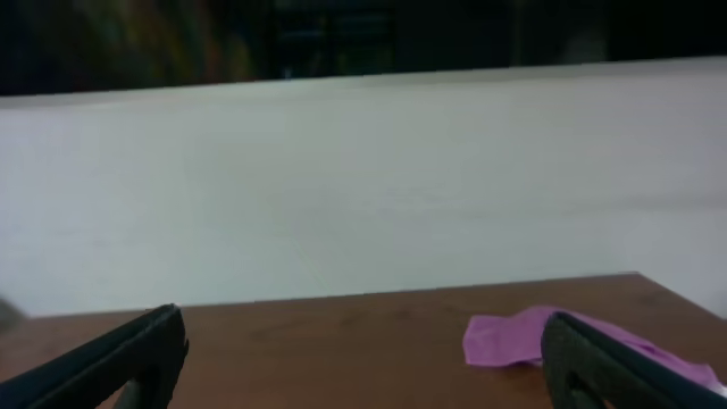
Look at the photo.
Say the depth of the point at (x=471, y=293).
I'd estimate 635 millimeters.

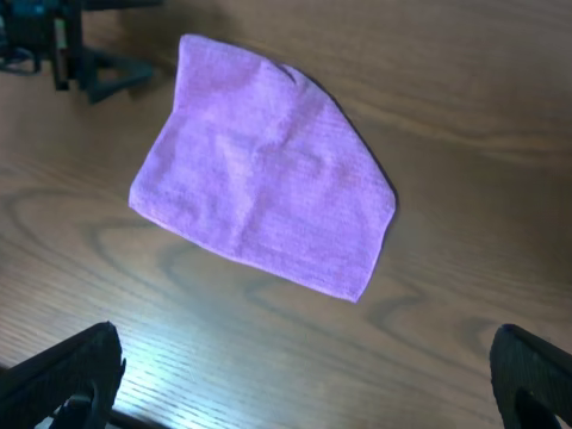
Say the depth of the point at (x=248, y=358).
I'd estimate 401 millimeters.

